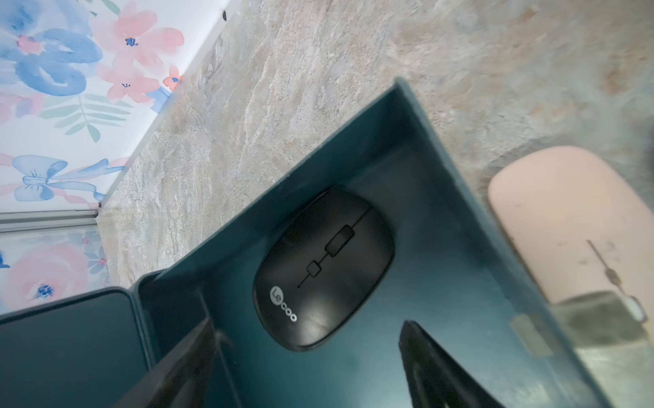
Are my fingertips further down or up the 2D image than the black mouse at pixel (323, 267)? Down
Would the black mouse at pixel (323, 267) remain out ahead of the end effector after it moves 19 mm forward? Yes
